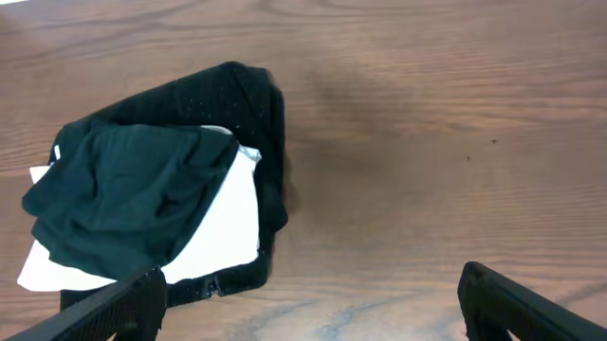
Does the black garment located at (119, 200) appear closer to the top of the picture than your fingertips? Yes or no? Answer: yes
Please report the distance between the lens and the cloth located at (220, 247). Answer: about 27.6 centimetres
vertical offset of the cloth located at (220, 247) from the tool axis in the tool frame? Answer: 11.1 centimetres down
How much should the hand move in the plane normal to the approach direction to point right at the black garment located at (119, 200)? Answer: 14.8 centimetres left and 5.6 centimetres down
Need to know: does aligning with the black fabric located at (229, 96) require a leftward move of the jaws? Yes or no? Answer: yes
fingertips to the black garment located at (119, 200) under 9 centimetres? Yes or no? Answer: no
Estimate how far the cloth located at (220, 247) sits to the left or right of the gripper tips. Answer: 7.6 centimetres left
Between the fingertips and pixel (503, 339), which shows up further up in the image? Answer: the fingertips
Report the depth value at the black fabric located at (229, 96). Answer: about 35.5 centimetres
